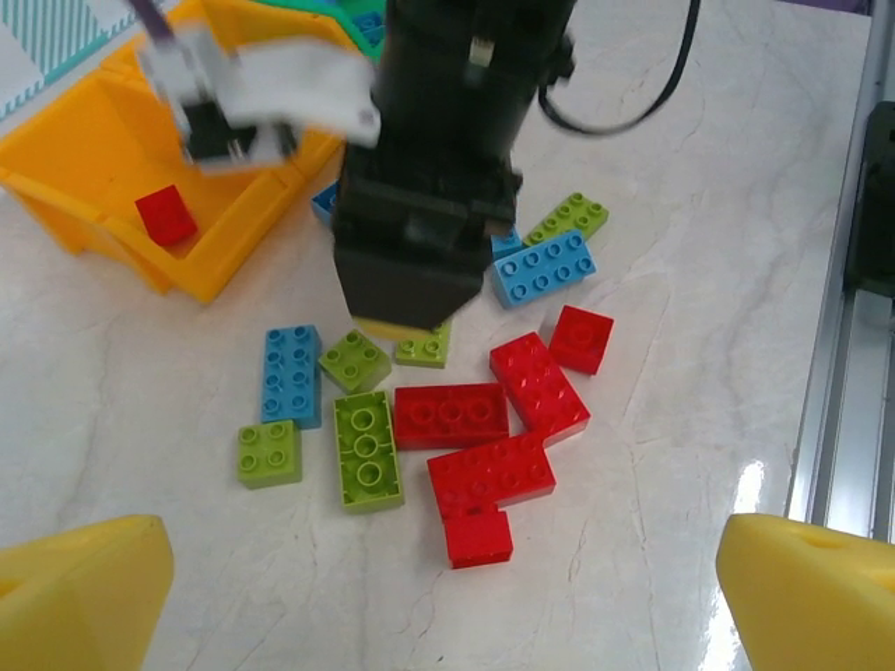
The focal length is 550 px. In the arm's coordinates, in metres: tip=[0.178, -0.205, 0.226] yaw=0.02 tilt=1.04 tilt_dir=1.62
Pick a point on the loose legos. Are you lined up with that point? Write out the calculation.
Loose legos: at (448, 415)
Where the gripper would land if lowered straight down: (470, 645)
Gap right in the picture ~ -0.008 m
Gap up in the picture ~ 0.114 m
Picture right, in the arm's axes = (cos(yaw), sin(yaw)) = (cos(0.02), sin(0.02)) = (1.000, 0.020)
Picture up, in the arm's axes = (-sin(yaw), cos(yaw)) = (-0.020, 1.000)
Move = gap right * picture right + gap up * picture up = -0.008 * (1.000, 0.020) + 0.114 * (-0.020, 1.000) = (-0.010, 0.114) m
Goal = tip + move = (0.178, -0.205) + (-0.010, 0.114) = (0.168, -0.091) m
Length of the move = sqrt((-0.010)**2 + 0.114**2) = 0.114 m
Lined up (within 0.02 m)? 0.114 >= 0.02, so no
